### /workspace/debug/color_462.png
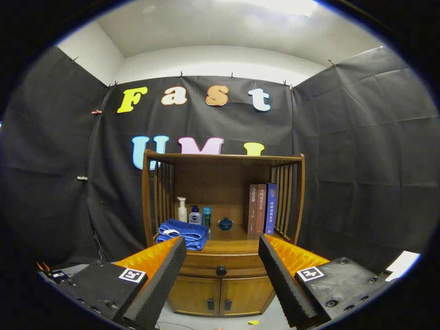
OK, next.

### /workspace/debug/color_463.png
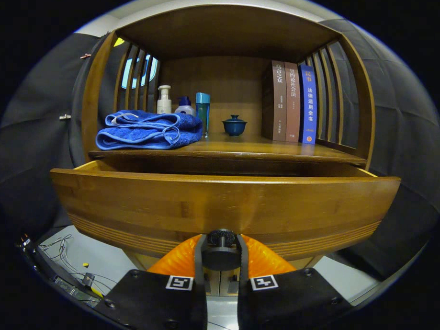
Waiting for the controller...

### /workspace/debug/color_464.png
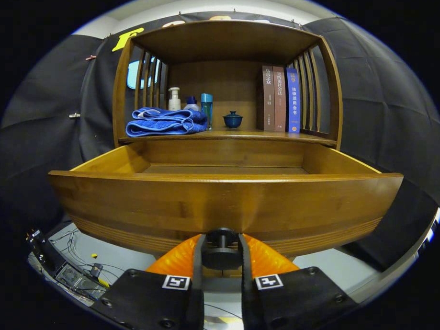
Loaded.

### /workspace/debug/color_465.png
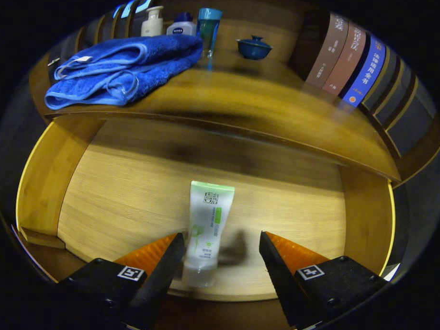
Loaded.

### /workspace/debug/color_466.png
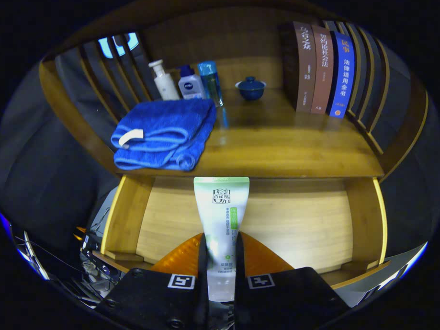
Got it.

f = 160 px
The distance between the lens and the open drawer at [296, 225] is twenty-six centimetres.
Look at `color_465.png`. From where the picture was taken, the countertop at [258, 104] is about thirteen centimetres away.
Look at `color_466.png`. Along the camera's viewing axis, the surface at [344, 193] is twenty-seven centimetres out.
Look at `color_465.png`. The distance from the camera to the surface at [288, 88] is seventeen centimetres.
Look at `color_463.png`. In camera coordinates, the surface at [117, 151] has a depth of twenty-two centimetres.
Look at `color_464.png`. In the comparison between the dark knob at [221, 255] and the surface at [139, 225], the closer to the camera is the dark knob at [221, 255].
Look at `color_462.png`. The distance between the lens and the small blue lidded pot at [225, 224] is sixty-nine centimetres.
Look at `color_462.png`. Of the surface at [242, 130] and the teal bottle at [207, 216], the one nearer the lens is the teal bottle at [207, 216].
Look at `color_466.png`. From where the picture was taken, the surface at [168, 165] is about twenty-five centimetres away.
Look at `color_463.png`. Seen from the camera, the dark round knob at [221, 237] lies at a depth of thirteen centimetres.
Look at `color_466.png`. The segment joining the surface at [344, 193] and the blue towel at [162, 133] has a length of forty centimetres.
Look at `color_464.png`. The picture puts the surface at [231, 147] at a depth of forty-one centimetres.
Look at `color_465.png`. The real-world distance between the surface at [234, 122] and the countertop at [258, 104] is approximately four centimetres.
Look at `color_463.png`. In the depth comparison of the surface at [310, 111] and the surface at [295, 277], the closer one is the surface at [295, 277].
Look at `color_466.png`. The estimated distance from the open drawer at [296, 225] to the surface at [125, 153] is thirty-six centimetres.
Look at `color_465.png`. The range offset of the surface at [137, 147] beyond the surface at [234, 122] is eleven centimetres.
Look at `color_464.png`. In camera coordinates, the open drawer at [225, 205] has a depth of twelve centimetres.
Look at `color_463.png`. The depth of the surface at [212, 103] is fifty-one centimetres.
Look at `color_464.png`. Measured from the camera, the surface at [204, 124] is forty-five centimetres away.
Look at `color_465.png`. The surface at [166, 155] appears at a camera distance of twenty-two centimetres.
